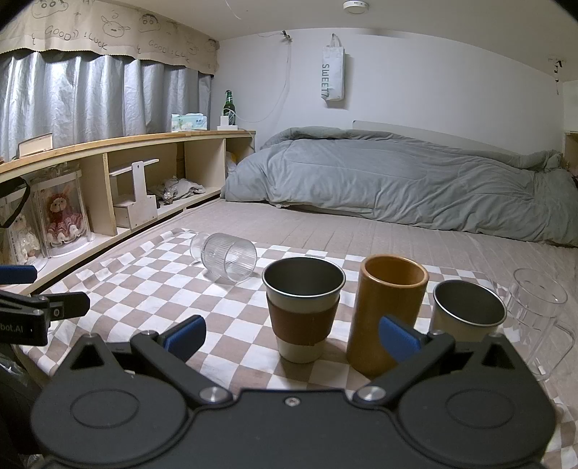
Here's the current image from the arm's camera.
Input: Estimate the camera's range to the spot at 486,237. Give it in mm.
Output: 908 mm
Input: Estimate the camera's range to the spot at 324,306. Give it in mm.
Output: 251 mm
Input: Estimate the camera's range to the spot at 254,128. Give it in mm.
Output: 1476 mm
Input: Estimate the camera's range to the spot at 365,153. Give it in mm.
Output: 1155 mm
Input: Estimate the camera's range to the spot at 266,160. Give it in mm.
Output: 1150 mm
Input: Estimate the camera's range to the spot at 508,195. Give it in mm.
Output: 930 mm
